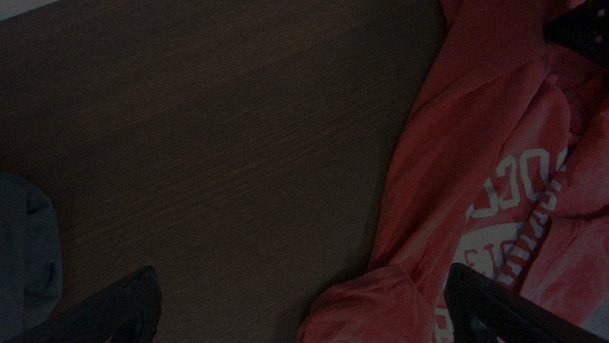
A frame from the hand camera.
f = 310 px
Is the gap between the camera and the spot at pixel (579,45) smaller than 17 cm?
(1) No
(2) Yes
(1)
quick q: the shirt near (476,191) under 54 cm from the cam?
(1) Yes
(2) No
(1)
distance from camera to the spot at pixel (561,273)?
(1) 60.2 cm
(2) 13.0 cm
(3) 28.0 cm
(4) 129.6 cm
(3)
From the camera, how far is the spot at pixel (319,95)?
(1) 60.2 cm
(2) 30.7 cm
(2)
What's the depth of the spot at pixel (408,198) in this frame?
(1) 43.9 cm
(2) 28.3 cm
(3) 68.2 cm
(2)
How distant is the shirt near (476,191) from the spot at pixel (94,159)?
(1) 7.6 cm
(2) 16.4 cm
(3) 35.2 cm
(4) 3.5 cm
(3)
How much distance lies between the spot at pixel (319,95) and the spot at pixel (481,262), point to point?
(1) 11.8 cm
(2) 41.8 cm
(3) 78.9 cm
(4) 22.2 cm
(4)
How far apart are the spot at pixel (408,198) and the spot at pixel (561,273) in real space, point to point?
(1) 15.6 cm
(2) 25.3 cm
(1)
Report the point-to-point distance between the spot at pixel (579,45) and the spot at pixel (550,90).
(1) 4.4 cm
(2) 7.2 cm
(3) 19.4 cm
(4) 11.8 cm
(1)
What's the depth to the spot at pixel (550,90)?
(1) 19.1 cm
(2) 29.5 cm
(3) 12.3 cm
(2)
